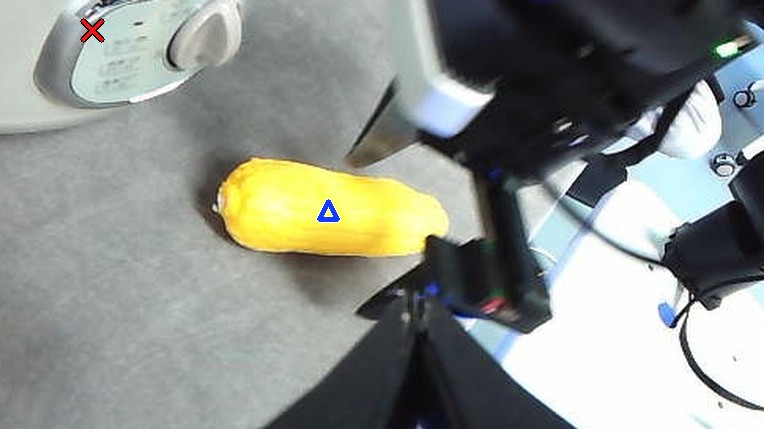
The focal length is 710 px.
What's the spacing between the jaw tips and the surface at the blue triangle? 8.9in
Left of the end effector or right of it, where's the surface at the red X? left
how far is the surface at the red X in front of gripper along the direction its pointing 5.6in
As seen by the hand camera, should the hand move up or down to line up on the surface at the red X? up
